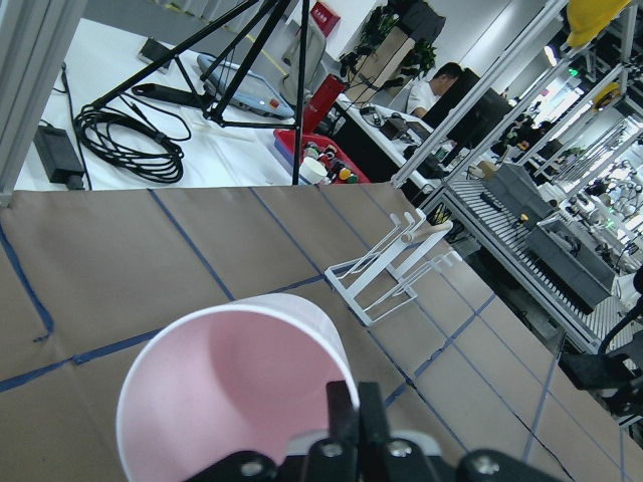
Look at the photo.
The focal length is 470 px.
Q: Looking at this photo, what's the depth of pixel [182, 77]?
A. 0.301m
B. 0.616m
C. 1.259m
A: C
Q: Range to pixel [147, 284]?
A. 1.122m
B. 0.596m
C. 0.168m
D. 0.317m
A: B
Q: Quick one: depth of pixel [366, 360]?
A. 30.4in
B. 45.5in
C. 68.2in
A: A
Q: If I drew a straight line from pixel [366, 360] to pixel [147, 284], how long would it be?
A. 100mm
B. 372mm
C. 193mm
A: B
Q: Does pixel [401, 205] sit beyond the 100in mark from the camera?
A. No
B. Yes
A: A
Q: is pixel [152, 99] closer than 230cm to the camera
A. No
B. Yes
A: B
